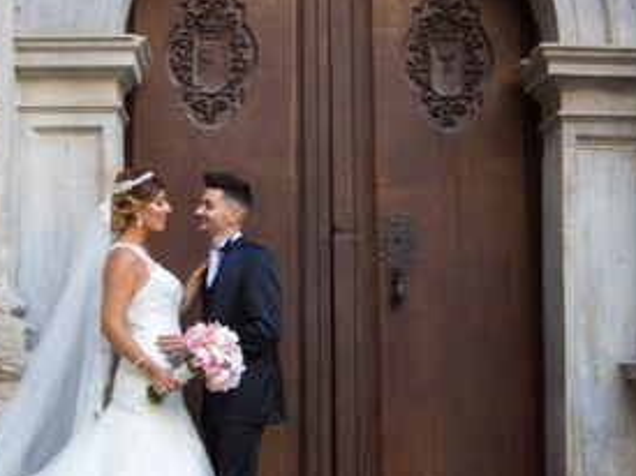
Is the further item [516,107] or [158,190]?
[516,107]

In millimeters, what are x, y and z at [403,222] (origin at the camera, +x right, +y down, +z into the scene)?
(412, -72, 6049)

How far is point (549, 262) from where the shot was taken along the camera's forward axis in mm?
5939

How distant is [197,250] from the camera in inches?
233

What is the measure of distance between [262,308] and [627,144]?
1.96m

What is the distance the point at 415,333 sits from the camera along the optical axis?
6.00m

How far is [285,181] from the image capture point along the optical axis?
6.04 meters

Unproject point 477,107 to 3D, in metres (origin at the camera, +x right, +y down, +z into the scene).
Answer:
(0.78, -0.64, 6.18)

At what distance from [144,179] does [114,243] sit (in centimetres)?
30

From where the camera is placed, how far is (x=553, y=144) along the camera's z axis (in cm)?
593

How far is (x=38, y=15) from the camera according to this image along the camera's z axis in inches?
222

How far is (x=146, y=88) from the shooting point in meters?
6.04

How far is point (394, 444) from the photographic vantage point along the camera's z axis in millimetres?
5944

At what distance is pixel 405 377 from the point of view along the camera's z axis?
5.98m

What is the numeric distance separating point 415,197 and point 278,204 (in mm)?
667

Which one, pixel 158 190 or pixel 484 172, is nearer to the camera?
pixel 158 190

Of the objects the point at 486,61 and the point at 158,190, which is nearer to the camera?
the point at 158,190

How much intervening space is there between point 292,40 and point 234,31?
0.95 ft

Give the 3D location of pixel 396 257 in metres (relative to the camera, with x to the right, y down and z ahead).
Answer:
(0.38, 0.10, 6.03)

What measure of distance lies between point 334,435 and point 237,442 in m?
0.96

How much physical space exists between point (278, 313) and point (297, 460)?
1096mm
